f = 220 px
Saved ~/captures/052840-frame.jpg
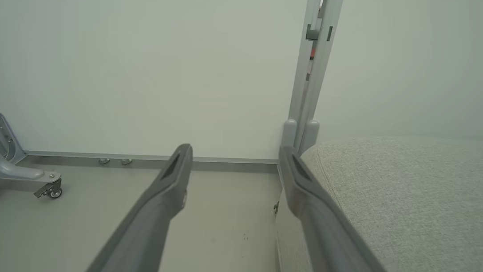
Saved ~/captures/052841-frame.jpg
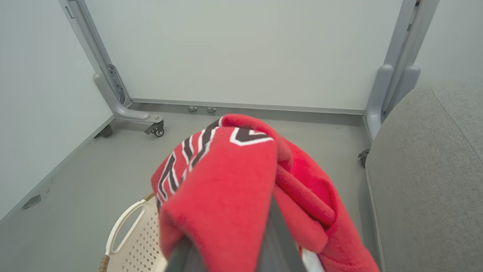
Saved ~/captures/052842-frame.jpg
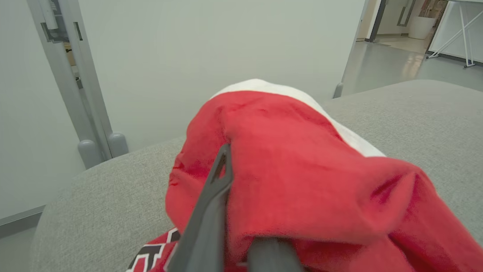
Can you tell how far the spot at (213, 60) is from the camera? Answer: The spot at (213, 60) sits about 0.567 meters away.
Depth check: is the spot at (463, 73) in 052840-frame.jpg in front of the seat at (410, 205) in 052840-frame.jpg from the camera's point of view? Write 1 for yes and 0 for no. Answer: 0
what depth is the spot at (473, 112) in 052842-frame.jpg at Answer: Roughly 0.434 meters.
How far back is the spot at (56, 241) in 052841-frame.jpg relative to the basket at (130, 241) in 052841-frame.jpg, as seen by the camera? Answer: Just about 0.129 meters.
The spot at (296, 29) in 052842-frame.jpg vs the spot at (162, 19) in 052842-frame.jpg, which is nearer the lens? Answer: The spot at (162, 19) in 052842-frame.jpg is closest.
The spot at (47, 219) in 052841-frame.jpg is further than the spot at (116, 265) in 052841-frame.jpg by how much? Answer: 0.221 meters farther.
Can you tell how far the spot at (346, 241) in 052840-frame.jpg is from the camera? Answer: About 0.065 meters from the camera.
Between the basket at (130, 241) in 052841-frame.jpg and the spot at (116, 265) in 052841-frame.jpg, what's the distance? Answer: About 0.048 meters.
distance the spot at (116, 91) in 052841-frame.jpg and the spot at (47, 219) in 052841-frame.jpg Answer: Approximately 0.498 meters.
